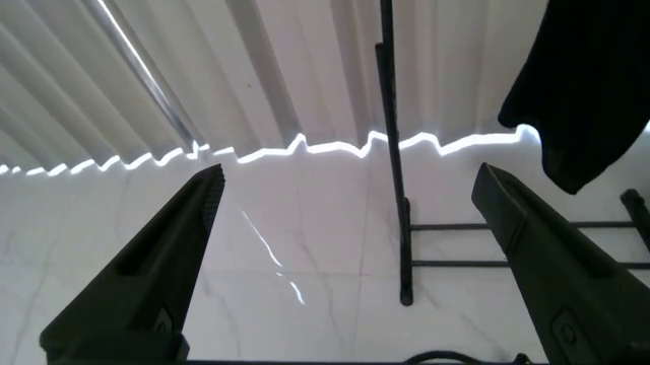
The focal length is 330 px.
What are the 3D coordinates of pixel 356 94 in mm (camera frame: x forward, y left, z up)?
(1204, -132, 333)

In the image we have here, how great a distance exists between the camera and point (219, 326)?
1099 millimetres

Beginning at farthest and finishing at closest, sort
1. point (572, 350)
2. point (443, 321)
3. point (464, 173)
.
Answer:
point (464, 173) > point (443, 321) > point (572, 350)

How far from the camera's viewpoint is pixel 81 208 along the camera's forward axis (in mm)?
1575

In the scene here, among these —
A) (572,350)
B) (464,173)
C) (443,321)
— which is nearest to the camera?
(572,350)

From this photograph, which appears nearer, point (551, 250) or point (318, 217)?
point (551, 250)

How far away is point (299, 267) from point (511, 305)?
2.190 ft

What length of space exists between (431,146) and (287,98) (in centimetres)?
59.0

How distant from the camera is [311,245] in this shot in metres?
1.207

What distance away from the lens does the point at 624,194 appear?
1.055m

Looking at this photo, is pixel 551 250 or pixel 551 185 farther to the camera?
pixel 551 185

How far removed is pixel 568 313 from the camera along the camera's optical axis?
0.143 metres

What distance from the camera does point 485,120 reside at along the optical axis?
114.0 cm

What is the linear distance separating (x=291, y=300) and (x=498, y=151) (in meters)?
0.932

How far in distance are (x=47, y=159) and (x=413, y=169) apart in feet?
6.244

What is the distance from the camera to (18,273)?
4.698ft

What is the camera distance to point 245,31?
105.8 centimetres

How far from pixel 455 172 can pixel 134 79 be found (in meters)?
1.310

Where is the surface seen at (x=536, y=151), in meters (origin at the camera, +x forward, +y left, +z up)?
(1.215, -0.804, 0.128)

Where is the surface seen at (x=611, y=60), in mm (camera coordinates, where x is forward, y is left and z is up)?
(570, -511, 221)

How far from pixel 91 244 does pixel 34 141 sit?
27.54 inches

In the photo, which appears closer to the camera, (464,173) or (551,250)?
(551,250)

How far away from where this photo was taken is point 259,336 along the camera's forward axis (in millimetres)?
1051
